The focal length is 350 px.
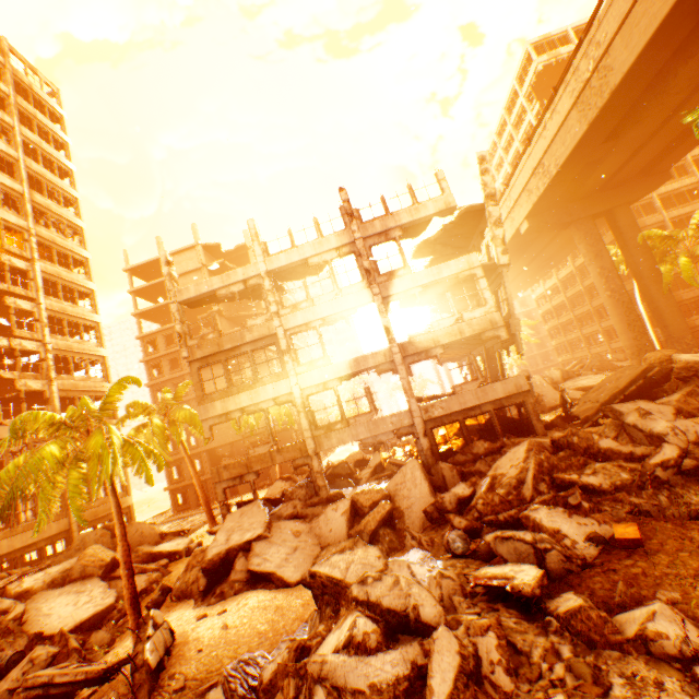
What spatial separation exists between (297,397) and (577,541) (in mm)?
11885

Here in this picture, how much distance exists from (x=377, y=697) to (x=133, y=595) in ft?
33.5

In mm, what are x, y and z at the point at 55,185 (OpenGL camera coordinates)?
(-24818, 13860, -29469)

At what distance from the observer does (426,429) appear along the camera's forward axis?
15.6 m

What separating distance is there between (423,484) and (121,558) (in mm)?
10503

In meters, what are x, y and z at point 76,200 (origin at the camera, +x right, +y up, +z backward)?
(-24.50, 13.40, -31.42)

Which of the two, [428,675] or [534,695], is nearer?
[428,675]

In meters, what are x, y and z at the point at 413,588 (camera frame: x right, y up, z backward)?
(1.00, -3.75, -5.49)

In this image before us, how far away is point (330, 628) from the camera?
665cm

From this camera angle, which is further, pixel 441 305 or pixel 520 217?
pixel 520 217

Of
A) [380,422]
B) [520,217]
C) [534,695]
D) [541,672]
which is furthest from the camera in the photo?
[520,217]

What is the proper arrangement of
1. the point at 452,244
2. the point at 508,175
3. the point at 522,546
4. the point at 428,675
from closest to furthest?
the point at 428,675
the point at 522,546
the point at 452,244
the point at 508,175

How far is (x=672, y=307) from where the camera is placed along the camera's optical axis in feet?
87.5

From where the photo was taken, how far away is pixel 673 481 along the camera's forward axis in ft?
26.4

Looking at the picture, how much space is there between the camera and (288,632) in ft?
28.7

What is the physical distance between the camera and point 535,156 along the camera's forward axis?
24.1 meters

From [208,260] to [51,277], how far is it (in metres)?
20.8

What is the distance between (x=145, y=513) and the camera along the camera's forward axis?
156 feet

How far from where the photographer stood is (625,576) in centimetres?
588

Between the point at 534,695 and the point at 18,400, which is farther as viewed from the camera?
the point at 18,400

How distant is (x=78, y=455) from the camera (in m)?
12.0

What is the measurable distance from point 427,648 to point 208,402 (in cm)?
1506

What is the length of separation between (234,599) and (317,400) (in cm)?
4817
